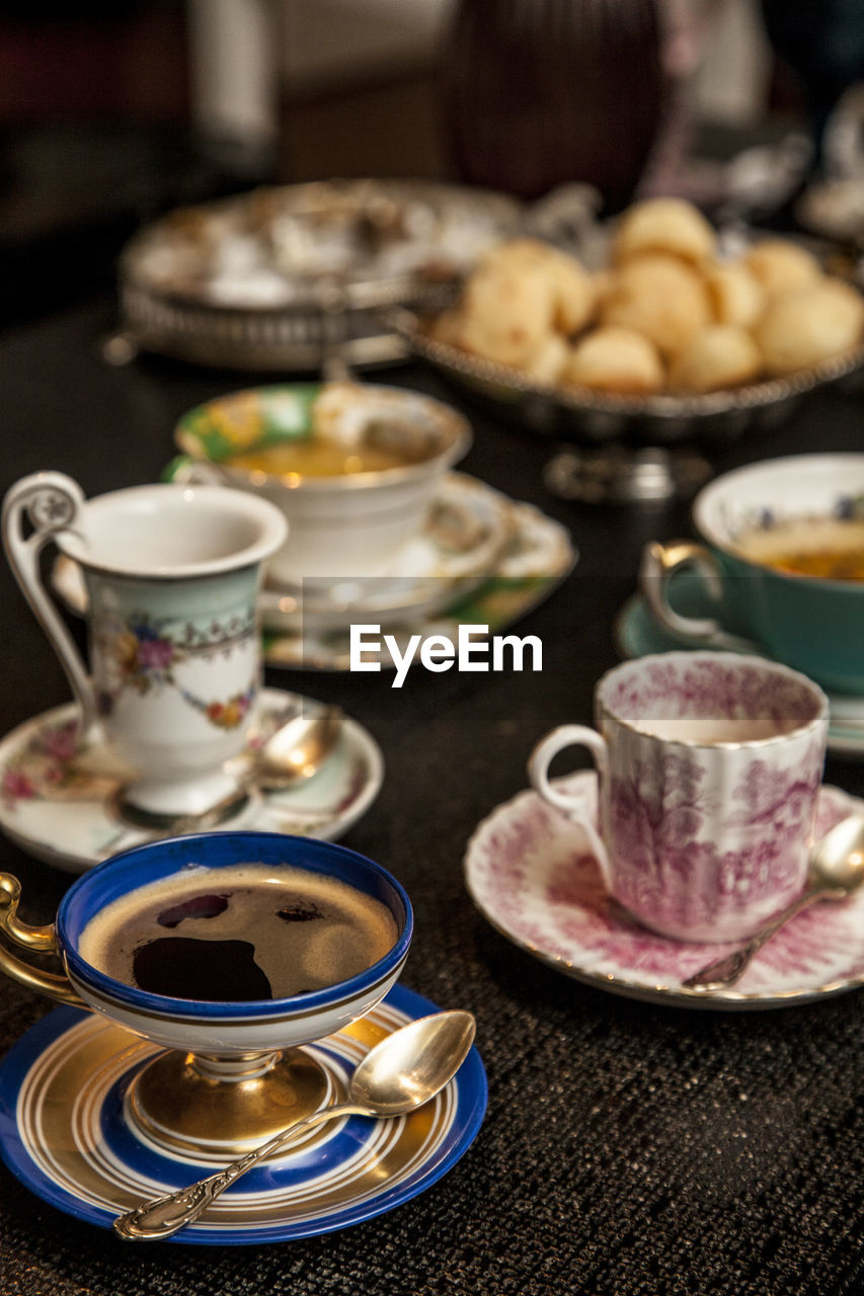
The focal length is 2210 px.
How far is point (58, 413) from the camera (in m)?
0.918
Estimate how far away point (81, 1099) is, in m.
0.510
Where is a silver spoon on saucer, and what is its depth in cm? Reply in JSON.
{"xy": [369, 1094], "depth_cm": 50.8}
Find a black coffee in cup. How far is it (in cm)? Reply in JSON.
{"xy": [239, 934], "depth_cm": 50.5}
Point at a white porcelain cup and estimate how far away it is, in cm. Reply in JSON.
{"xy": [699, 790], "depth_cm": 55.5}
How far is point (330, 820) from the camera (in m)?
0.610
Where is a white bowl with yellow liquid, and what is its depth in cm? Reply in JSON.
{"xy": [327, 468], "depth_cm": 76.2}
